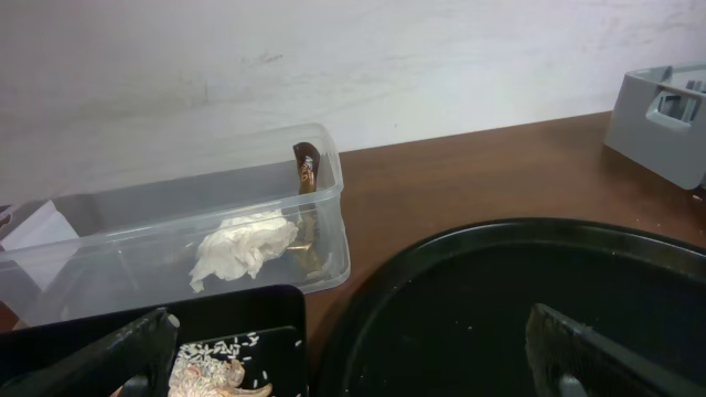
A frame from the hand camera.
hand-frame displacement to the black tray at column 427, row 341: right by 5.8 cm, down by 15.1 cm, forward by 13.2 cm
